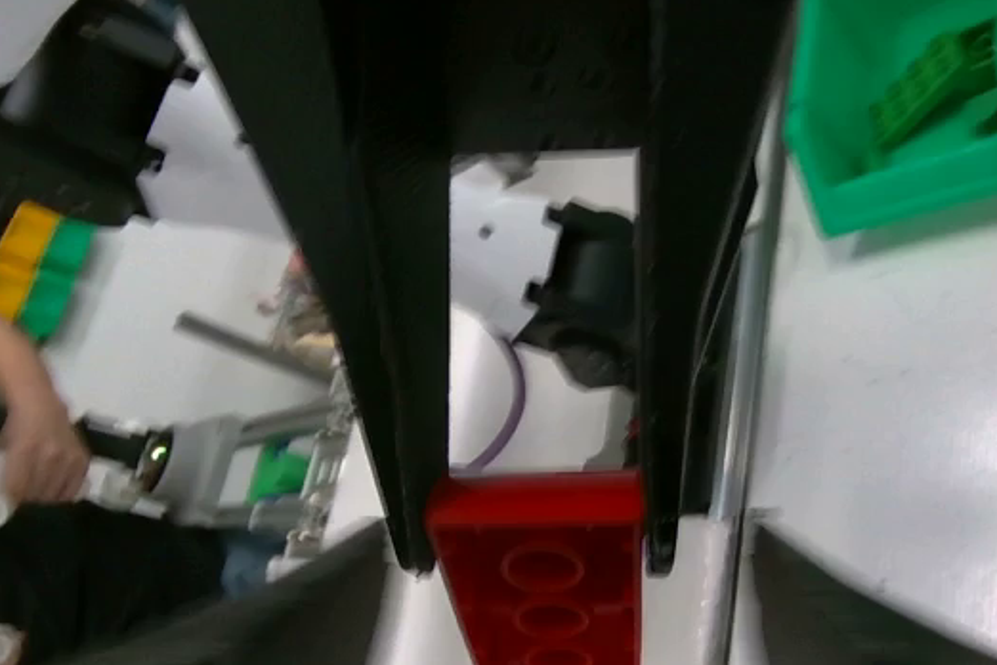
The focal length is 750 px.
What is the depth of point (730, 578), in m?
0.45
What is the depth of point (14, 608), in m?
0.82
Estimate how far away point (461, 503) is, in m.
0.11
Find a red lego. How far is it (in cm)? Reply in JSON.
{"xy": [537, 551], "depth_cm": 10.8}
